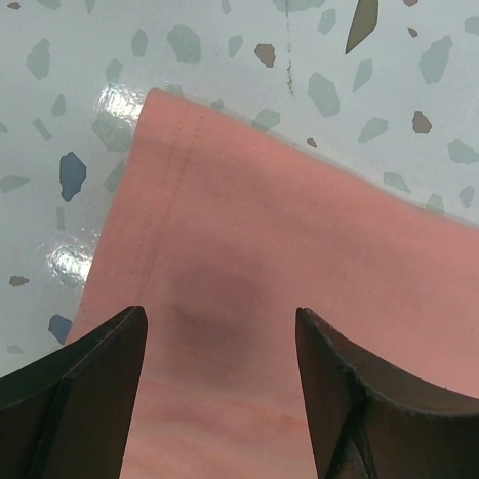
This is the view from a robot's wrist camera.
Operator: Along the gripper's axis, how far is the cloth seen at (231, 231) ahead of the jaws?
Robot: Close to 51 mm.
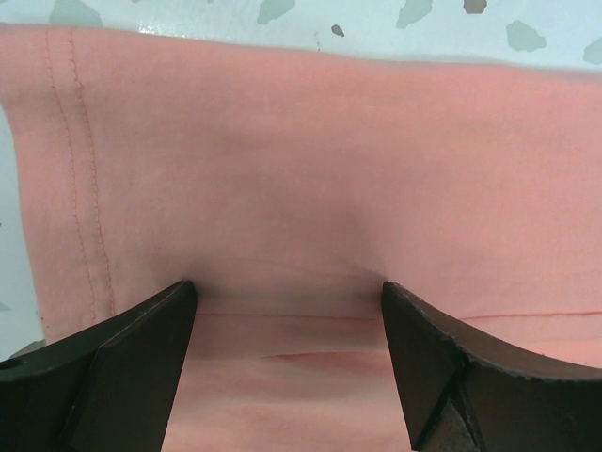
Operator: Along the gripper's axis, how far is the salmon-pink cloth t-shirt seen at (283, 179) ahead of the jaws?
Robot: Close to 29 mm.
